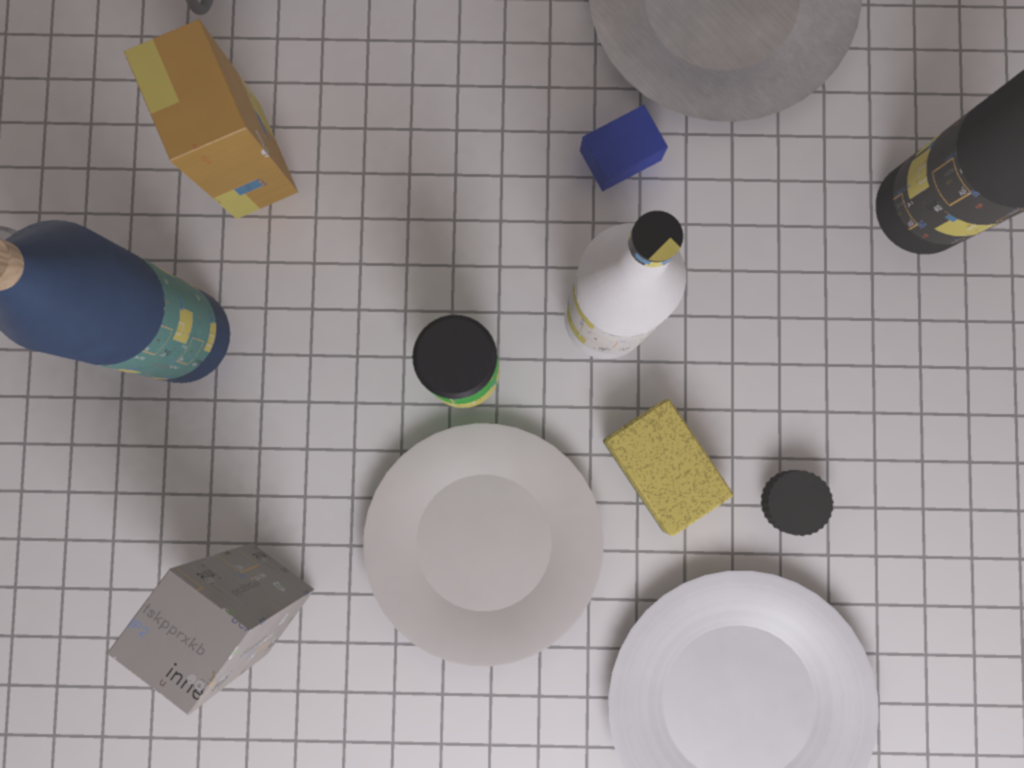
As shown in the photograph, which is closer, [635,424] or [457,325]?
[457,325]

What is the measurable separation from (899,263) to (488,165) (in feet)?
1.265

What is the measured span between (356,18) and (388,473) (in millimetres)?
425

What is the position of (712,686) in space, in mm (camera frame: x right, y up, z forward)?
(175, -264, 796)

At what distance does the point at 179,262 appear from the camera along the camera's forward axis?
2.736 feet

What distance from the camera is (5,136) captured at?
845 mm

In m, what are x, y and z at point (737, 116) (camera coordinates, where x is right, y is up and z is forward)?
(0.205, 0.243, 0.828)

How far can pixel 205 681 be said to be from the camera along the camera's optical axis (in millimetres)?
610

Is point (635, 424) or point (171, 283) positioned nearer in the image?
point (171, 283)

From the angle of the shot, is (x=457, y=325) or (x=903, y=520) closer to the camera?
(x=457, y=325)

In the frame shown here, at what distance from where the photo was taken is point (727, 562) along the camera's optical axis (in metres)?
0.809

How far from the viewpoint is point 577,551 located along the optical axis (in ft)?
2.621

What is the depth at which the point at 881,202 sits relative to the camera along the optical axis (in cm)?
82.2

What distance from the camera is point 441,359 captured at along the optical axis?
703mm

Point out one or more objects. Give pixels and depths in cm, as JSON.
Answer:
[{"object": "cap", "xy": [797, 502], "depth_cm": 78.8}, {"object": "block", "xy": [623, 147], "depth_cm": 80.2}]

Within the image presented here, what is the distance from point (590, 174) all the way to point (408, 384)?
255 millimetres

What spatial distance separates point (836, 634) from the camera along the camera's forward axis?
788mm

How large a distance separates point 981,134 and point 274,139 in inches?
22.92
